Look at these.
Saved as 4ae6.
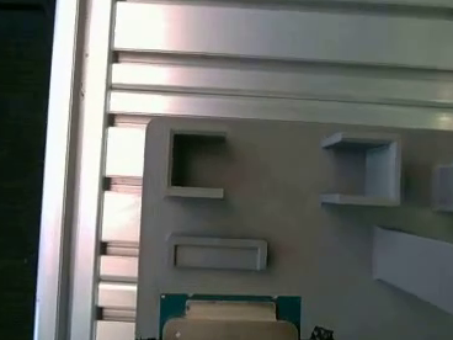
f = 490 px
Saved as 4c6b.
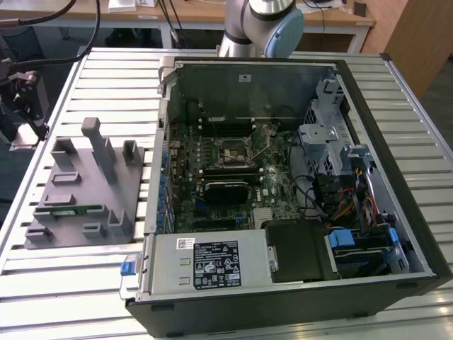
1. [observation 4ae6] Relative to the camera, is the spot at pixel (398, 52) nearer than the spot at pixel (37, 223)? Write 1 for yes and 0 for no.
1
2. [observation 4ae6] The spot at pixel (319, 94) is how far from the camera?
It's about 309 millimetres away.
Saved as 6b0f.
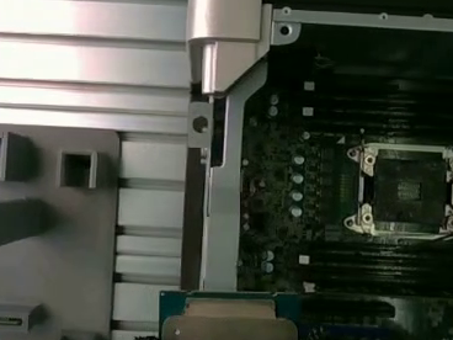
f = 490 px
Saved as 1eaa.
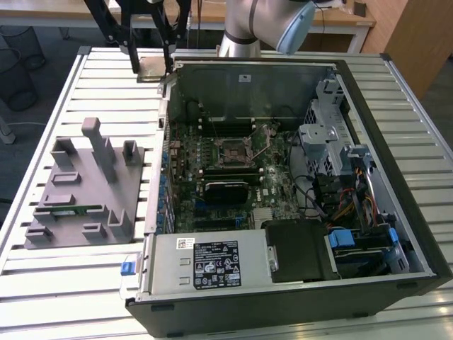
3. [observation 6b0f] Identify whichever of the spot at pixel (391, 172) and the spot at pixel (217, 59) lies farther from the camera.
It's the spot at pixel (391, 172).
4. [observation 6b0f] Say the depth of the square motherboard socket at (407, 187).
The depth is 401 millimetres.
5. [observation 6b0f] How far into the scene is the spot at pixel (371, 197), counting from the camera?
The camera is 398 millimetres from the spot at pixel (371, 197).
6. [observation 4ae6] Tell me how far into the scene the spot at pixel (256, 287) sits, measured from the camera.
Around 296 millimetres.
